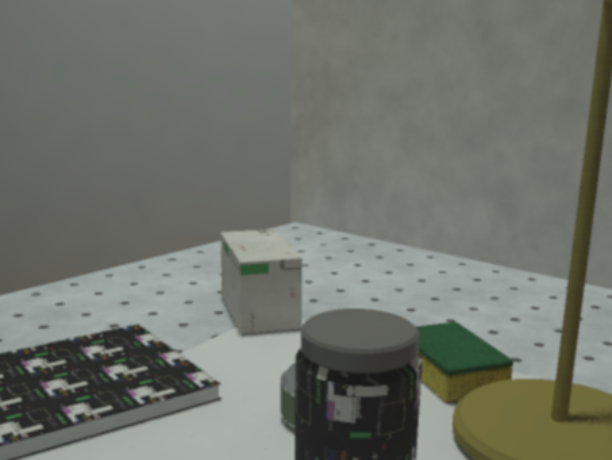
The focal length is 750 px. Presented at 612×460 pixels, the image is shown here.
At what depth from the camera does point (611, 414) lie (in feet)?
1.82

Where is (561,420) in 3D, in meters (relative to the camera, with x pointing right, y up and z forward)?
(0.188, -0.140, 0.544)

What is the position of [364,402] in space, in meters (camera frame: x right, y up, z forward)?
(0.033, -0.097, 0.419)

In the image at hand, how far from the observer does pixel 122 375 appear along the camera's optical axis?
0.62m

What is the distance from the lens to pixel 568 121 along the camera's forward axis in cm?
91.8

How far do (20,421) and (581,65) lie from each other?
0.72m

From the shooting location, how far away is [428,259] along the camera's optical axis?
1037mm

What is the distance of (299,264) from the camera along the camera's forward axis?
29.62 inches

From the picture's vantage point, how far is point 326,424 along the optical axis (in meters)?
0.43

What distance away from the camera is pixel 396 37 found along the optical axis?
1.06 m

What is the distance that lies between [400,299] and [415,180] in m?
0.26

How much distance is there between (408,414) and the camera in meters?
0.43

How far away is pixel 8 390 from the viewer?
595 mm

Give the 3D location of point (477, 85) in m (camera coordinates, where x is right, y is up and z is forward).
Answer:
(0.223, 0.186, 0.989)
